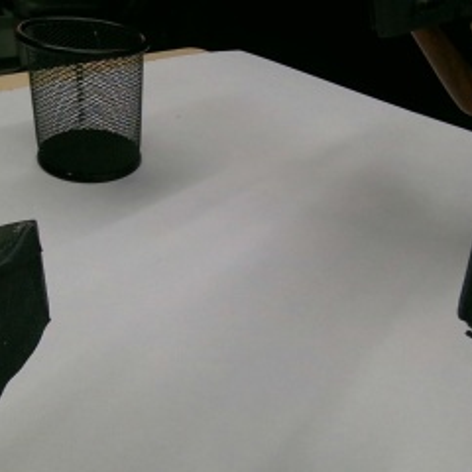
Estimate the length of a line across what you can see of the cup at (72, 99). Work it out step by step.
Real span ≈ 7.5 cm
Edge pixels: (32, 99), (140, 99)
Apparent span = 140 - 32 = 108 px
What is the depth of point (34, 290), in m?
0.085
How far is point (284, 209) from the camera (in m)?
0.340
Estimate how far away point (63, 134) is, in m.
0.305
